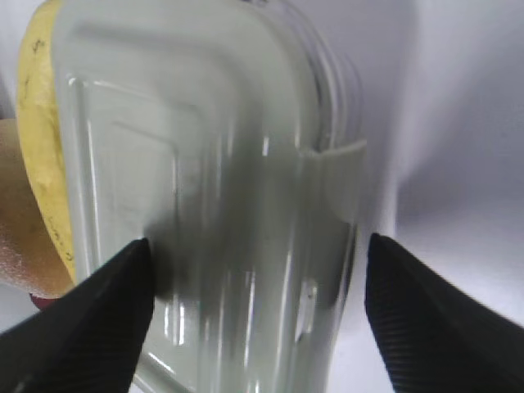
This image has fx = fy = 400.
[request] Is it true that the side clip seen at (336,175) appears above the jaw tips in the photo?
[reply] yes
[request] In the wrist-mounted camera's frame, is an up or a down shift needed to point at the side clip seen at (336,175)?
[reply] up
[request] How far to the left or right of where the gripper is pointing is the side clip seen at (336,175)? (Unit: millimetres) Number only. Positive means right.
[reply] 17
